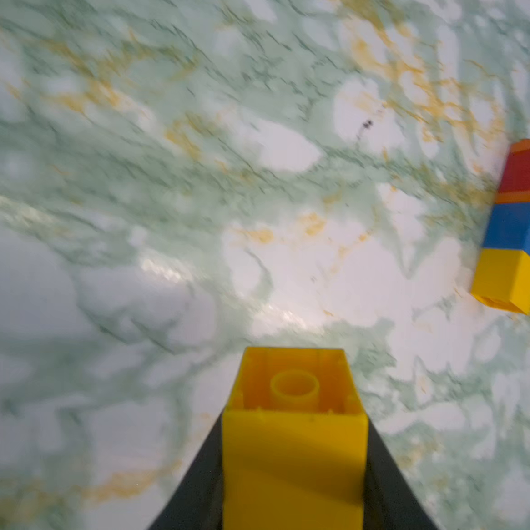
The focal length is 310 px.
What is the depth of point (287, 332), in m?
0.169
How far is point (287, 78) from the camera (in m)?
0.164
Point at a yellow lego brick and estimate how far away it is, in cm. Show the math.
Position in the image: (295, 422)
Edge pixels: (222, 441), (366, 441)
Span in pixels = 366 − 222 = 144 px
Physical span ≈ 3.2 cm
Depth = focal length × physical span ÷ span in pixels = 310 × 3.2 ÷ 144 = 6.9 cm
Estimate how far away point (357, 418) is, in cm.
6.8
